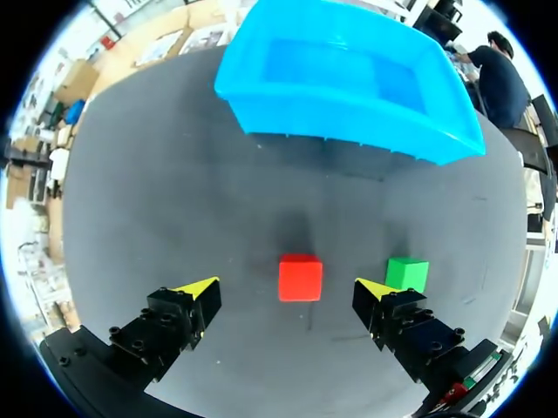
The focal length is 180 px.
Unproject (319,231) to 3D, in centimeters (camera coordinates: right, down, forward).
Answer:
(2.7, 1.5, 15.2)

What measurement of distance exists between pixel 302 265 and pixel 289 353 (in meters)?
0.11

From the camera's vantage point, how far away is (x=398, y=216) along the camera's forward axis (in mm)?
153

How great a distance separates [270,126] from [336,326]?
19.1 centimetres

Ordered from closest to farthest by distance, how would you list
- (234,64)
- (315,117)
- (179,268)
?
(234,64)
(315,117)
(179,268)

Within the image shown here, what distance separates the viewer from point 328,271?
0.15m

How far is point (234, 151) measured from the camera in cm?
15.2

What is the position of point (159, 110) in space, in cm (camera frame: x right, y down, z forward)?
(-14.9, -12.1, 15.2)

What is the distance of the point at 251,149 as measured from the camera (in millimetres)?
153

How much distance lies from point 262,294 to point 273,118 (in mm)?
145

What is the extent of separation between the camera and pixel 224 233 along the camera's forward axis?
0.493 ft

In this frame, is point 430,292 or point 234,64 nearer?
point 234,64

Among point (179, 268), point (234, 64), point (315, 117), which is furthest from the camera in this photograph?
point (179, 268)

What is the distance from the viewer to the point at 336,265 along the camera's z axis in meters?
0.15

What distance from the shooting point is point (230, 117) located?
154 millimetres

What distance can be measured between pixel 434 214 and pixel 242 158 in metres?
0.21

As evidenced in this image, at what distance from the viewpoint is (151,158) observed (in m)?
0.15

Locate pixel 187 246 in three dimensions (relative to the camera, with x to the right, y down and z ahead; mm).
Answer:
(-90, 31, 149)

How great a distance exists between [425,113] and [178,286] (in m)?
0.34

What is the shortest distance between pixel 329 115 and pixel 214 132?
10.6 centimetres

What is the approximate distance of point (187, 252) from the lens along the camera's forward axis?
0.15m

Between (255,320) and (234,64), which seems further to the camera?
(255,320)
